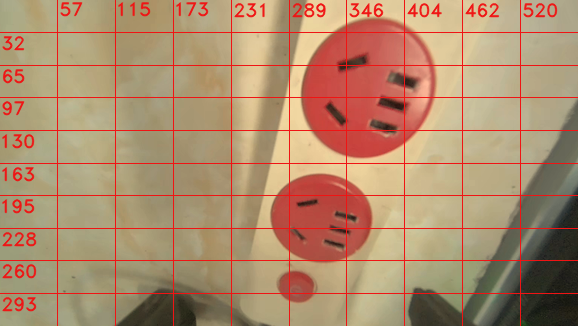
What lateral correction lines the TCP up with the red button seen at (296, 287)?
right: 0.5 centimetres
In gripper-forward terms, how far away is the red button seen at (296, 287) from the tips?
around 0.9 centimetres
